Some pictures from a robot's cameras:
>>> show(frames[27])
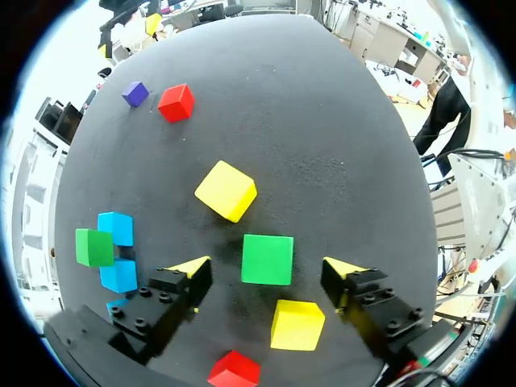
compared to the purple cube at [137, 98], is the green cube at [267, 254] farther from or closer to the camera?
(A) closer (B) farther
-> A
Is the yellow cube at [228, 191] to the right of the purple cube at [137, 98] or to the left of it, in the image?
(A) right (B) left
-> A
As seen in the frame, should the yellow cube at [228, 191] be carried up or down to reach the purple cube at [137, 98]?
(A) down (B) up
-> B
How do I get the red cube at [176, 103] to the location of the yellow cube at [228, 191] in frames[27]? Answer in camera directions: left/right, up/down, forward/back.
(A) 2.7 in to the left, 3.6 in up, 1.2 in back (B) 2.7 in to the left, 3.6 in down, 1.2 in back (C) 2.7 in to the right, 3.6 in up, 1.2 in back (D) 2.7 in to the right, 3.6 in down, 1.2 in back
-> D
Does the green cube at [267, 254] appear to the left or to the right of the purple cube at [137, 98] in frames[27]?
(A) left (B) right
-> B
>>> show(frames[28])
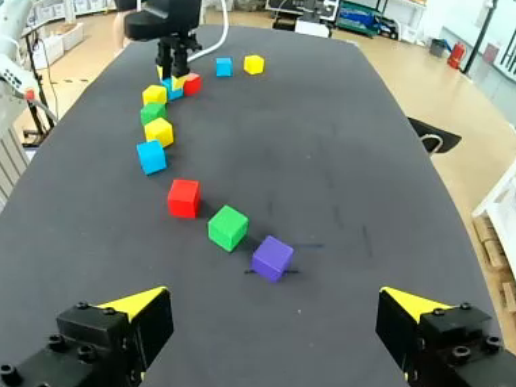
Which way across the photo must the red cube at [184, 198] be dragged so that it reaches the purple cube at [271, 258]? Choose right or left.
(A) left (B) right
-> B
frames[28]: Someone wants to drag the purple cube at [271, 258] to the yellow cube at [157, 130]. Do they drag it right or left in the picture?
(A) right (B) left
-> B
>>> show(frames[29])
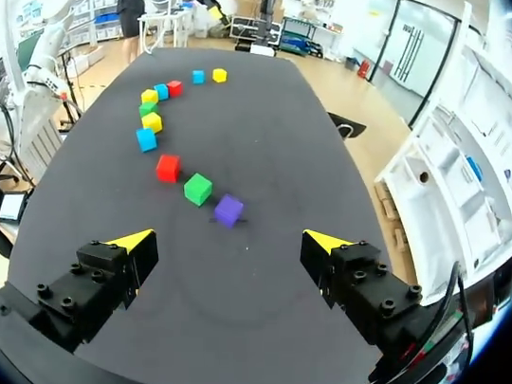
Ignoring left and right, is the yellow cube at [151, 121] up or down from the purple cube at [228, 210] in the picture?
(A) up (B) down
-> A
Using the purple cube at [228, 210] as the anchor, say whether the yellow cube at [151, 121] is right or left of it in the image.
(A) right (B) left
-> B
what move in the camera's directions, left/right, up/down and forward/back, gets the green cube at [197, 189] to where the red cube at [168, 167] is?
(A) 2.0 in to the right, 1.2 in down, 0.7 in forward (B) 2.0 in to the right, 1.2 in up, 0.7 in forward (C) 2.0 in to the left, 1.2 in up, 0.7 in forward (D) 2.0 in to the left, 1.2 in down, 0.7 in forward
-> C
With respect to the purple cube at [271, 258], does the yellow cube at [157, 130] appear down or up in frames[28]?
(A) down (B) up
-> B
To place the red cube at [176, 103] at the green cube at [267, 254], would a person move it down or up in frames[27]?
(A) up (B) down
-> B
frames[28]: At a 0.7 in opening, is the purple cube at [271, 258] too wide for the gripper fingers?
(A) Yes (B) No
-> A
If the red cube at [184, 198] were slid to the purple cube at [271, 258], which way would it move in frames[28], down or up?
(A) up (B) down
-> B
